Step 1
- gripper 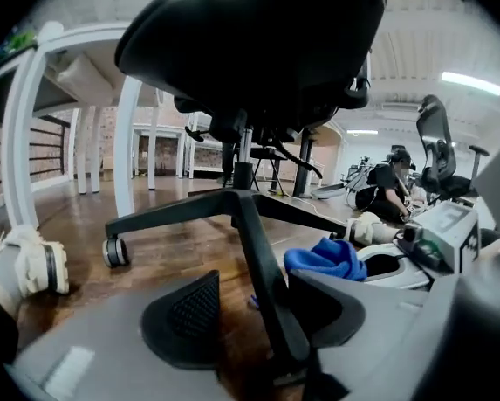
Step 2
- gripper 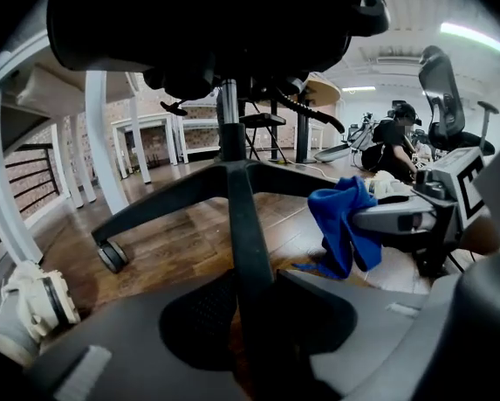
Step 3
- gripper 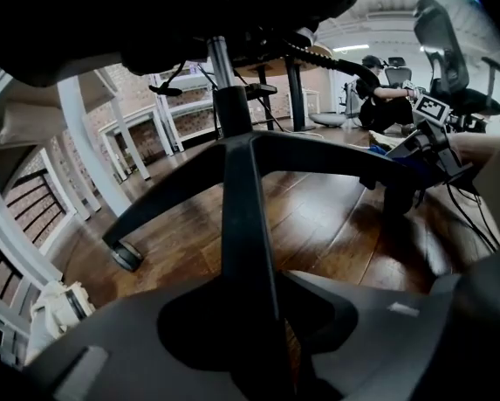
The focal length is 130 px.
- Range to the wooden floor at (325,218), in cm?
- Approximately 23.5 centimeters.
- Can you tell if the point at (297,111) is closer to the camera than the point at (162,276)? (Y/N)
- N.
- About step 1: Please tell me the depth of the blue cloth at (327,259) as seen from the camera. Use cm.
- Approximately 11.5 centimeters.
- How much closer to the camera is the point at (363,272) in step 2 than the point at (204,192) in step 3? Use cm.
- 27.5 centimeters.
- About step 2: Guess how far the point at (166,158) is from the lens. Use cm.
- Approximately 210.2 centimeters.
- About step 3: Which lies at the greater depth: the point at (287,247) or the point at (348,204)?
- The point at (348,204).
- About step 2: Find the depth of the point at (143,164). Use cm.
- Approximately 85.9 centimeters.
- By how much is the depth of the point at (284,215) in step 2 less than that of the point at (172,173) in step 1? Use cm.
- 188.3 centimeters.
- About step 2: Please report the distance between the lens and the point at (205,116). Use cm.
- Approximately 228.2 centimeters.
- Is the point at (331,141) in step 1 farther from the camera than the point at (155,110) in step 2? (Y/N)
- N.
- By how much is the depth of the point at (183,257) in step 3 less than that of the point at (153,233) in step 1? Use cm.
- 13.8 centimeters.
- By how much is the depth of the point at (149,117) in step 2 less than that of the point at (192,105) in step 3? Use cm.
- 28.8 centimeters.
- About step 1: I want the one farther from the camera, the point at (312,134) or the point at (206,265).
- The point at (312,134).
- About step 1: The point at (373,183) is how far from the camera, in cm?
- Approximately 104.9 centimeters.
